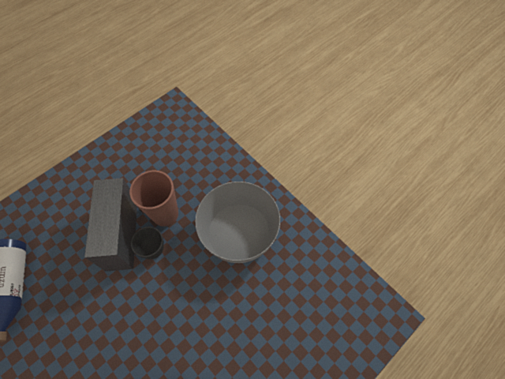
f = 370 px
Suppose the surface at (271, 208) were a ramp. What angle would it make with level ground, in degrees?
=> 79
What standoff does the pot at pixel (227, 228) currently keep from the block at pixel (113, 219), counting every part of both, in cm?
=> 12.6
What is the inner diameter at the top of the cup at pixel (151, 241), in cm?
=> 5.3
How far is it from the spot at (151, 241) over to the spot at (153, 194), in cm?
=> 8.9
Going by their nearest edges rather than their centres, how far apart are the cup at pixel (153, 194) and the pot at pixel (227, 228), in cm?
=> 4.4
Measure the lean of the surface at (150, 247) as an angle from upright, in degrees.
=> 90
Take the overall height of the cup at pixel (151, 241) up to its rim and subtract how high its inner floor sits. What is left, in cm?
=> 3.5
